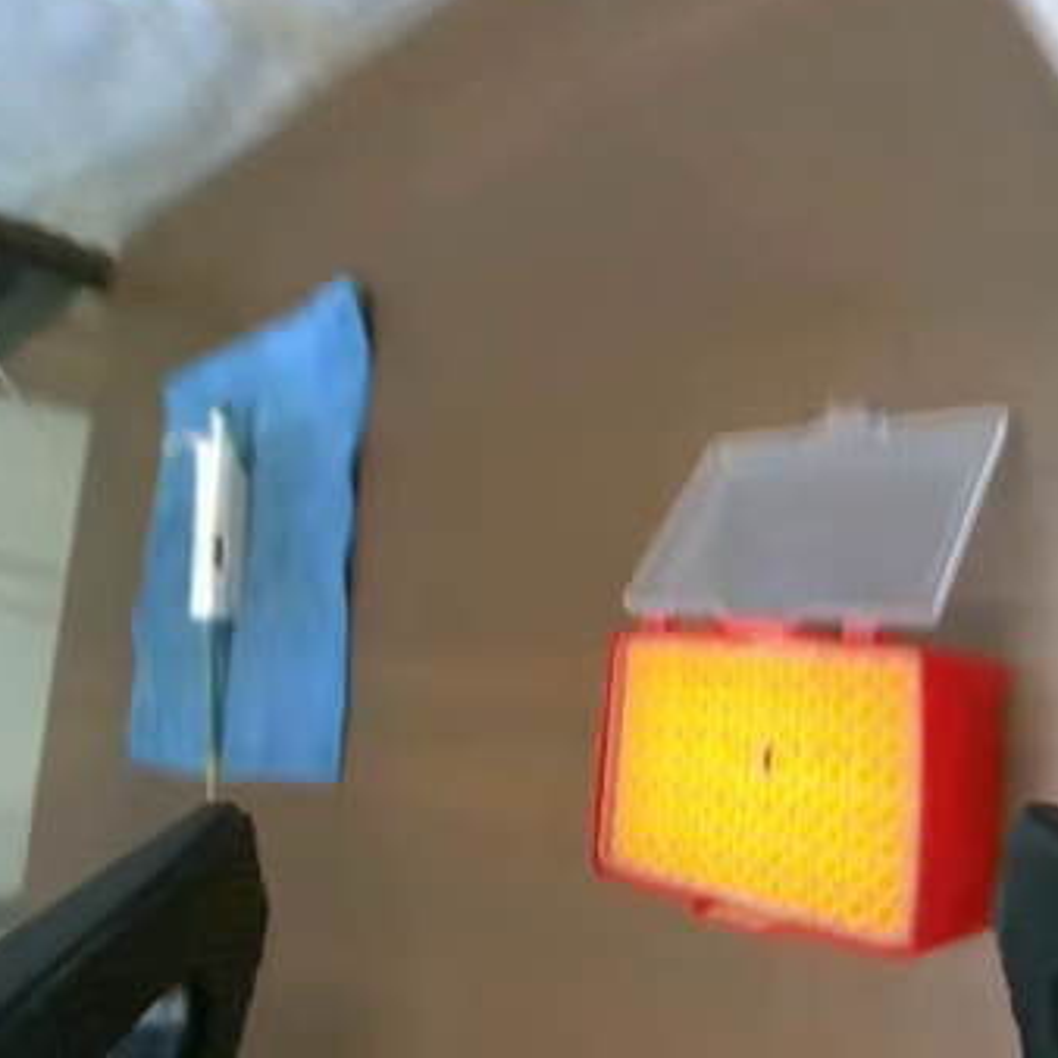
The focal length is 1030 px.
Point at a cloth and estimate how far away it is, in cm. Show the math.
Pixel: (289, 380)
Edge pixels: (231, 777), (262, 330)
Size in the image = √((262 - 231)² + (777 - 330)²) = 448 px
True size ≈ 30.6 cm
Depth = focal length · true size / size in the image = 1030 · 30.6 / 448 = 70.4 cm
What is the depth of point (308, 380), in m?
0.67
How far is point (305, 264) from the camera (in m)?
0.71
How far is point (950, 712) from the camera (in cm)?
29.3
